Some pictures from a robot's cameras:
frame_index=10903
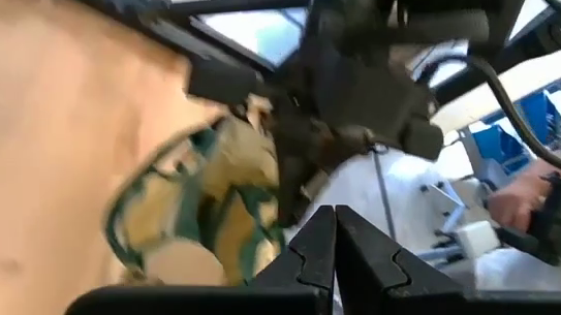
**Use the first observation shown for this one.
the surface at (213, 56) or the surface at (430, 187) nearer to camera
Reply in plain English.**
The nearer to the camera, of the surface at (213, 56) and the surface at (430, 187), is the surface at (213, 56).

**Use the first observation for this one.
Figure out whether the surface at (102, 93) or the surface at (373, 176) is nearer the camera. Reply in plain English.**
Of the surface at (373, 176) and the surface at (102, 93), the shallower in depth is the surface at (102, 93).

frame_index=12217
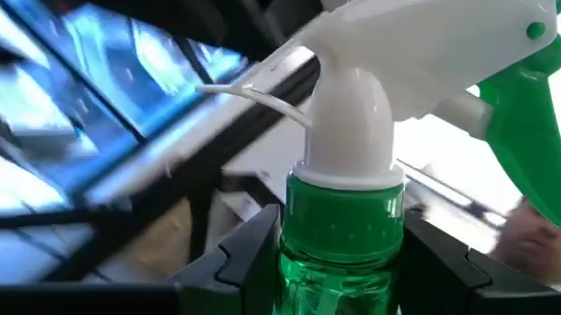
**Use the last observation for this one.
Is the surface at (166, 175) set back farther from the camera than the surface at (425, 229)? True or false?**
True

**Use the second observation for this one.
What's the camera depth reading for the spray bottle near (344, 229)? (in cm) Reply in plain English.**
Measured from the camera, the spray bottle near (344, 229) is 7.3 cm away.

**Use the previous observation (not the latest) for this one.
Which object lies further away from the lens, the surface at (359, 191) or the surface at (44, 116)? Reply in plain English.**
Looking at the surface at (359, 191) and the surface at (44, 116), the one further back is the surface at (359, 191).

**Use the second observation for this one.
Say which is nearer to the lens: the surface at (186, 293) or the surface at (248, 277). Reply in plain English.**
Between the surface at (248, 277) and the surface at (186, 293), the nearer to the camera turns out to be the surface at (186, 293).

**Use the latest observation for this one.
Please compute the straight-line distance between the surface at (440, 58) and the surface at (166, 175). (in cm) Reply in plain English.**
The 3D distance between the surface at (440, 58) and the surface at (166, 175) comes to 40.0 cm.

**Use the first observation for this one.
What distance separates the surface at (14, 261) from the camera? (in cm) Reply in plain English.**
Along the camera's viewing axis, the surface at (14, 261) is 27.4 cm out.

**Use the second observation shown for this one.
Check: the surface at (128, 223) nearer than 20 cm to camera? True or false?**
False

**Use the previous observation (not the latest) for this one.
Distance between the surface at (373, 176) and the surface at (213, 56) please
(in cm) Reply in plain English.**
Measured point to point, the surface at (373, 176) and the surface at (213, 56) are 203.8 cm apart.

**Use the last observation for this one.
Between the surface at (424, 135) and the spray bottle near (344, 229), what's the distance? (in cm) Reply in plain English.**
The spray bottle near (344, 229) lies at a distance from the surface at (424, 135) of about 324.8 cm.

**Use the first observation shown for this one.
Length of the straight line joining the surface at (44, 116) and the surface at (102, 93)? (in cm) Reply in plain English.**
In the real scene, the surface at (44, 116) and the surface at (102, 93) are separated by 6.6 cm, point to point.

